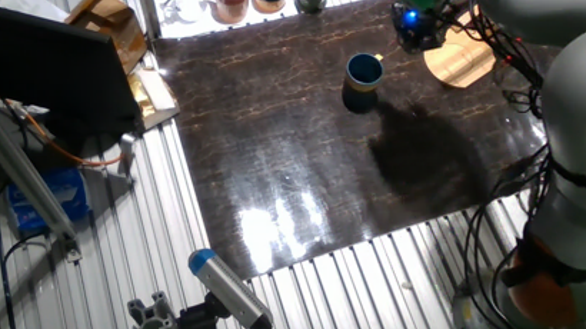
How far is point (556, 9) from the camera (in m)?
0.823
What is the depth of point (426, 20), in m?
1.198
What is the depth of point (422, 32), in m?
1.256
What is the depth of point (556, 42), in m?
0.857
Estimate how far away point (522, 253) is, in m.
0.955
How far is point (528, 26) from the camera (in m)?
0.849
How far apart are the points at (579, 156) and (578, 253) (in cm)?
18.7
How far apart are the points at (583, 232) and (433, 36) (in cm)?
51.6
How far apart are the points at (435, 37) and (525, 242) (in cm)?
46.1
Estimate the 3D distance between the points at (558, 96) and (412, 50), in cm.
61.4
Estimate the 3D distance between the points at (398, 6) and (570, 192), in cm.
56.7
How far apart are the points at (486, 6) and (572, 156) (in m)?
0.249
